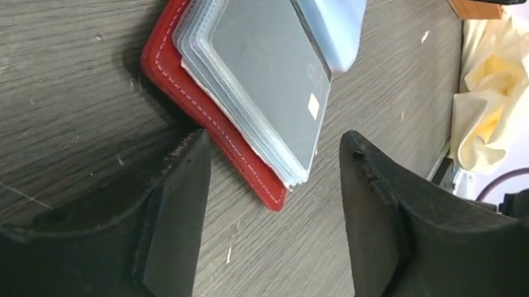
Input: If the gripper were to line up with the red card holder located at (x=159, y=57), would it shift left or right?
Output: left
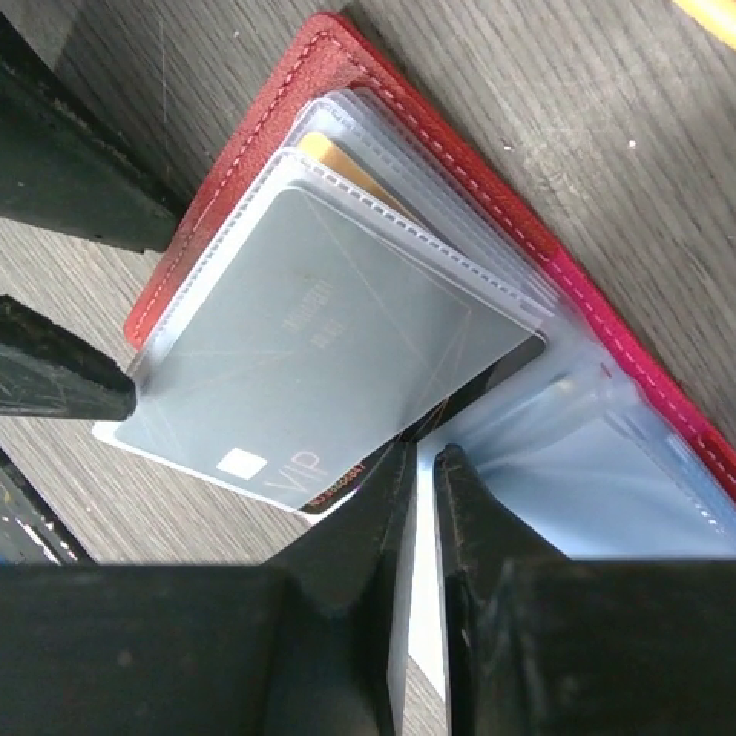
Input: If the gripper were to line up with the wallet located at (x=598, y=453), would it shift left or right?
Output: right
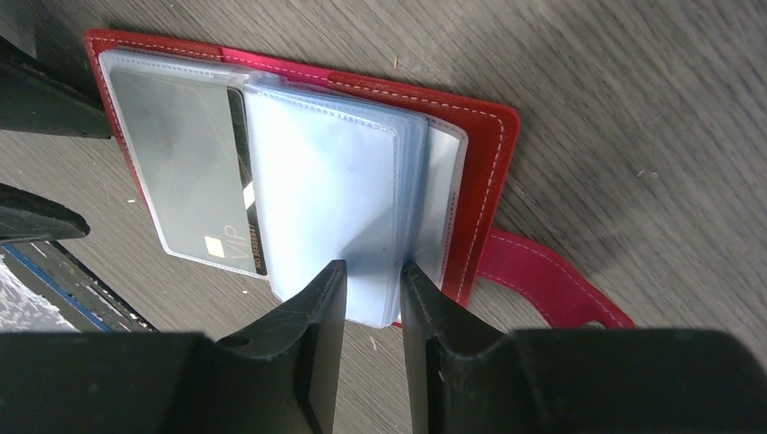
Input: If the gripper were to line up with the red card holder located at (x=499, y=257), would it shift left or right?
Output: right
